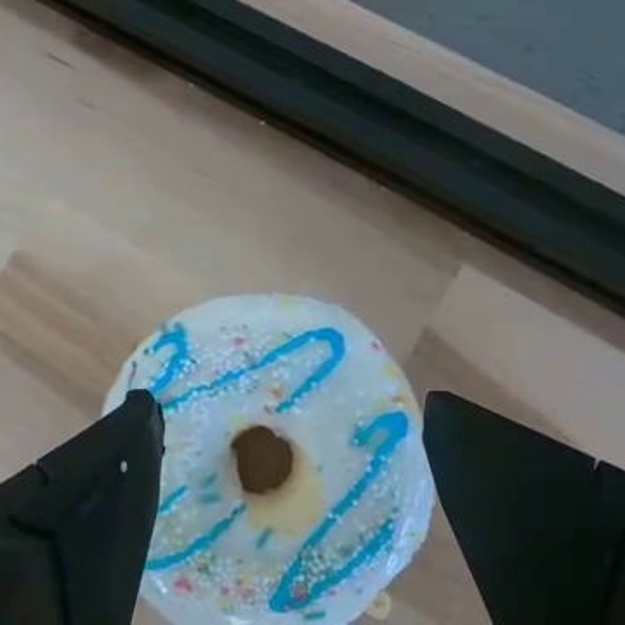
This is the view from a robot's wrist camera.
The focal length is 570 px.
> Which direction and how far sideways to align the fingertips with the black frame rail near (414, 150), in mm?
34mm to the right
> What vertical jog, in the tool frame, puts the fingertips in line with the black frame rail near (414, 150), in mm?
45mm up
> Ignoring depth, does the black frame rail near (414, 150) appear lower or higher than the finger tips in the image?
higher
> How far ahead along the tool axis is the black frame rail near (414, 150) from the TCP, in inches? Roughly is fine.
around 2in
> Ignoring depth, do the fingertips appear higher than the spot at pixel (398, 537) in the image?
yes
